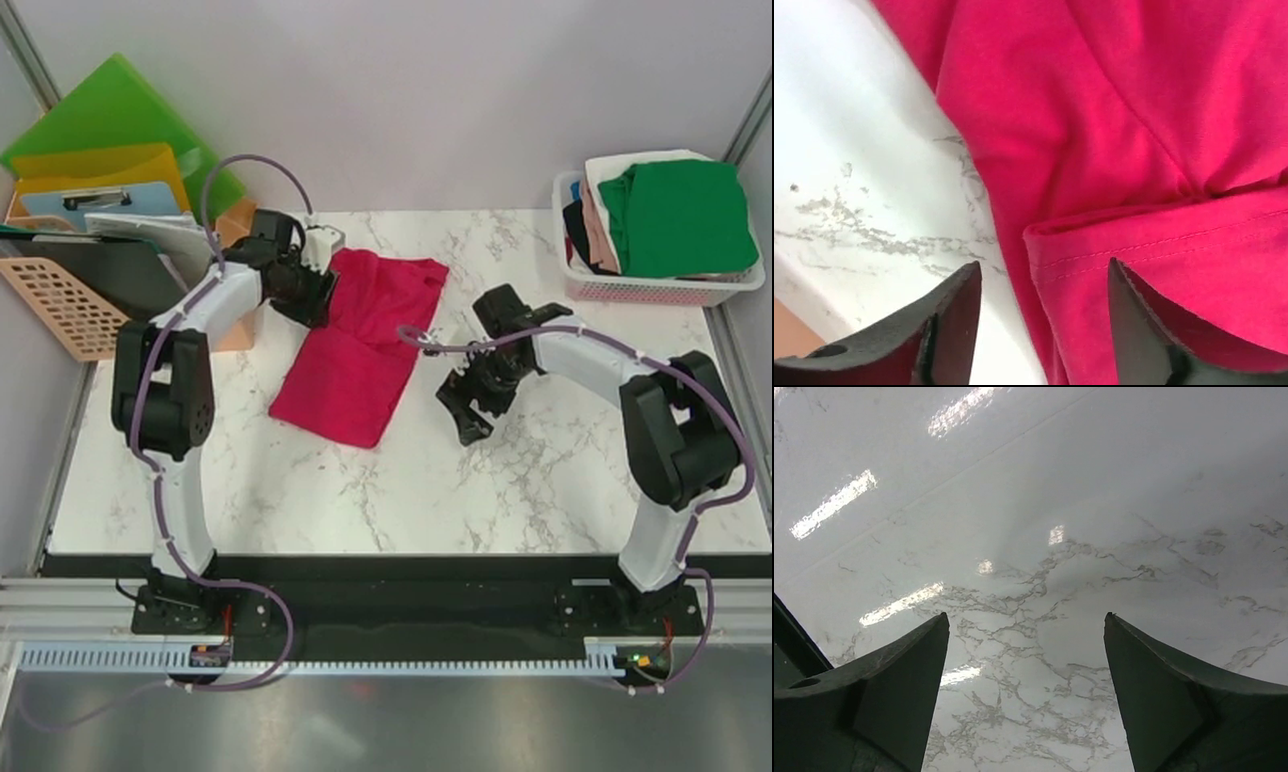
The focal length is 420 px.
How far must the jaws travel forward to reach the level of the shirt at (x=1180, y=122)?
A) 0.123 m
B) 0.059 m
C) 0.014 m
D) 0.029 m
B
